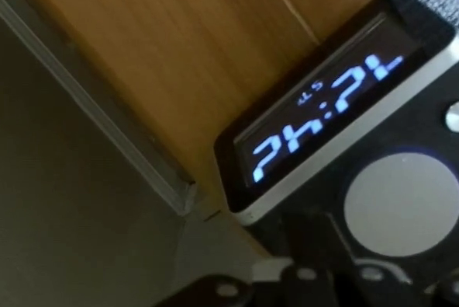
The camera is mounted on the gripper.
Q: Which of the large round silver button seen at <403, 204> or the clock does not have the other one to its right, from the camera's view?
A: the large round silver button
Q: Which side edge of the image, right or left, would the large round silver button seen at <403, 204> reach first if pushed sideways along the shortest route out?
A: right
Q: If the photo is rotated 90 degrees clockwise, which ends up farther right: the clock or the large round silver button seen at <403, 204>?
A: the clock
